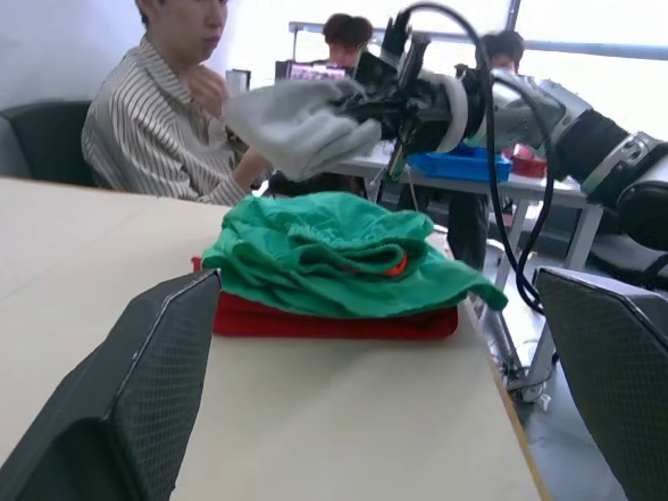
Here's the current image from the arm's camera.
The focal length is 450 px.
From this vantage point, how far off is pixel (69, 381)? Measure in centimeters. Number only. 6.1
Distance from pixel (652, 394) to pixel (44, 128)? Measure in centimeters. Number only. 99.1
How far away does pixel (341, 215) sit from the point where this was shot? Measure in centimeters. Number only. 45.0
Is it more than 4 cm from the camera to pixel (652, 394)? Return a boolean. True
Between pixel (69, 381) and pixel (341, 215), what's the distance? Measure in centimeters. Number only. 39.5
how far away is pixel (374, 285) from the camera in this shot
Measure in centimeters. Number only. 36.8
